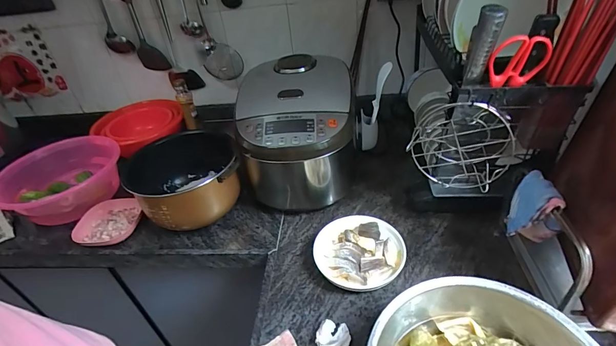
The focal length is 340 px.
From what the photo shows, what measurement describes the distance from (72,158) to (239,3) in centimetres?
64.6

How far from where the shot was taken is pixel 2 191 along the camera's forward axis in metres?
0.871

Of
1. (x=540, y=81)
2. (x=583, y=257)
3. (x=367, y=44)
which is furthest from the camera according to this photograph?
(x=367, y=44)

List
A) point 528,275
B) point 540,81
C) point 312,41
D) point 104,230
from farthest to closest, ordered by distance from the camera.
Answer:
point 312,41, point 104,230, point 528,275, point 540,81

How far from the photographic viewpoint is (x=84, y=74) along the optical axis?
1165 mm

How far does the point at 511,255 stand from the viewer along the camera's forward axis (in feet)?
2.040

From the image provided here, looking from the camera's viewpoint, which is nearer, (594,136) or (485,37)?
(485,37)

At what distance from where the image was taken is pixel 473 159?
0.570 meters

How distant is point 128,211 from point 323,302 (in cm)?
53.8

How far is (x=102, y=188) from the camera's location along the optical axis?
88.4 centimetres

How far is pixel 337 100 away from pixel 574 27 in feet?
1.248

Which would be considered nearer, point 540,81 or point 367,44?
point 540,81

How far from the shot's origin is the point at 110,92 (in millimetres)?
1203

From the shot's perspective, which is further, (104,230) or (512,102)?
(104,230)

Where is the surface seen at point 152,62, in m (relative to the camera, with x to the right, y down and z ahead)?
(-0.493, -0.351, 1.084)

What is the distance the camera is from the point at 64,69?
1.159 m

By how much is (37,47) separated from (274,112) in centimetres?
96.7

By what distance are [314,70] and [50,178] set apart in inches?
30.56

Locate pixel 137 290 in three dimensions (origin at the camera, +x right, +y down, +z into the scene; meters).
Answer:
(-0.475, 0.329, 0.947)

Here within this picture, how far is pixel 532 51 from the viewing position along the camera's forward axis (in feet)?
1.597

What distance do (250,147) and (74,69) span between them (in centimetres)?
88.5

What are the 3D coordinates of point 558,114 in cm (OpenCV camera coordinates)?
(39.0, -9.1, 53.1)

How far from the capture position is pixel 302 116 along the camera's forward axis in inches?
26.90
